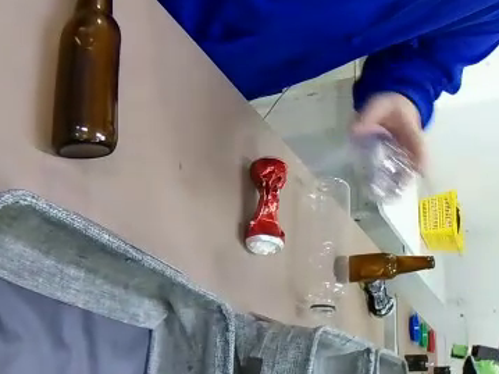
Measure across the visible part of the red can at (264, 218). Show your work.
Physical span: about 13.0 cm
Opposite edges: (263, 255), (267, 158)
Span in the image = sqrt((267 - 263)^2 + (255 - 158)^2) = 97 px
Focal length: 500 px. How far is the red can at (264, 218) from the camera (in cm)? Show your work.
Depth = focal length * physical span / span in the image = 500 * 13.0 / 97 = 67.0 cm
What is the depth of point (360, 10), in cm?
59.1
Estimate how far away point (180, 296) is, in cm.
44.5
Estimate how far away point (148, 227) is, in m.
0.481
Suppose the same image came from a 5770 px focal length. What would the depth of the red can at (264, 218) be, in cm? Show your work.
Depth = focal length * physical span / span in the image = 5770 * 13.0 / 97 = 773.3 cm
